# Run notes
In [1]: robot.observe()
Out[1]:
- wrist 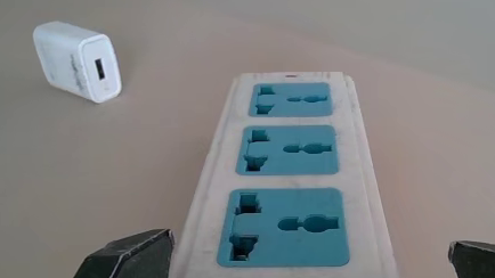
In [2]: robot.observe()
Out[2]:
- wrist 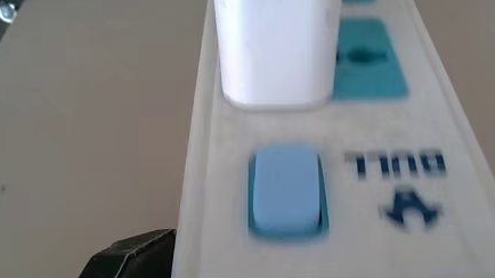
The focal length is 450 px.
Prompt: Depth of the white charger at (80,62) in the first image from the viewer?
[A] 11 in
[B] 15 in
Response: A

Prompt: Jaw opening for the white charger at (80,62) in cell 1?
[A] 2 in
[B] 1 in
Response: A

